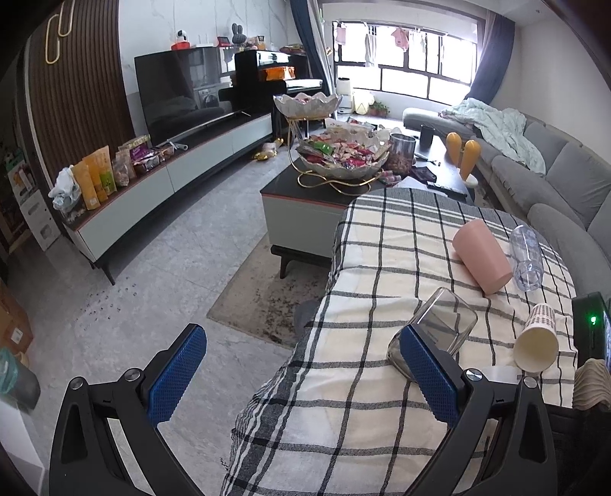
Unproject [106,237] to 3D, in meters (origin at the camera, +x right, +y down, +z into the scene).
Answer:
(-0.980, -0.110, 0.862)

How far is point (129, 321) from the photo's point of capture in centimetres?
80.3

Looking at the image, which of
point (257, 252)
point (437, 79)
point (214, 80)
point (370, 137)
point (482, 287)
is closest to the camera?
point (482, 287)

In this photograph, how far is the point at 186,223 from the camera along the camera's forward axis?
1.29 meters

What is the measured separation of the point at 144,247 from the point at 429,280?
141.1 centimetres

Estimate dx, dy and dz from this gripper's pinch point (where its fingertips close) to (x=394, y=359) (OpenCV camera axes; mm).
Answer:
(93, 67, 80)

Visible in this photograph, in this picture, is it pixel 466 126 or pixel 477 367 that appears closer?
pixel 477 367

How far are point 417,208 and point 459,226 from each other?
9.8cm

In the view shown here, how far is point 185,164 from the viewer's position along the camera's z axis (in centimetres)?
124.7

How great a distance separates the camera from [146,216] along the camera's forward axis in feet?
3.58

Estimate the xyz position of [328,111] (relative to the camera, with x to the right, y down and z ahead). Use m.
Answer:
(0.070, -0.398, 0.541)

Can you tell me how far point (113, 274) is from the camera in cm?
101.1

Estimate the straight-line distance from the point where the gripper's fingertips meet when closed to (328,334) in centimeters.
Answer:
13.9

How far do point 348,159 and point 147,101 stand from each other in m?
1.38

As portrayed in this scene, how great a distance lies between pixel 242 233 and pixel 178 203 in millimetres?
686

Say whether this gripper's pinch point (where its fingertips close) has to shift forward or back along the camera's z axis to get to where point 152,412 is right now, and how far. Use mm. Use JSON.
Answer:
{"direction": "back", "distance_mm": 78}

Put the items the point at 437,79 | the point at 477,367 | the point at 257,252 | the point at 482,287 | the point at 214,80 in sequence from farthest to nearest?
the point at 437,79 → the point at 214,80 → the point at 257,252 → the point at 482,287 → the point at 477,367

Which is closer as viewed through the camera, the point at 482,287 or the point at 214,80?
the point at 482,287

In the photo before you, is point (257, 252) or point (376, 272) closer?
point (376, 272)

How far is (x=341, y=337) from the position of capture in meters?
0.25

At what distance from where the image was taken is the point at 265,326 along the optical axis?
798 millimetres

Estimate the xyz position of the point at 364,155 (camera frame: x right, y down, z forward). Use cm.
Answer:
(18.7, -31.5, 64.3)

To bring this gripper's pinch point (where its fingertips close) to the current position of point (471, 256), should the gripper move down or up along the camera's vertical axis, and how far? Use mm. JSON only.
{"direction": "up", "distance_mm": 40}

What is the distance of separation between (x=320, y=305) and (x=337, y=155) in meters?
0.51

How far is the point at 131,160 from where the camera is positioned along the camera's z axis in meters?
1.00

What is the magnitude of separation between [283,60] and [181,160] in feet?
6.66

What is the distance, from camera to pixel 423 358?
0.265 ft
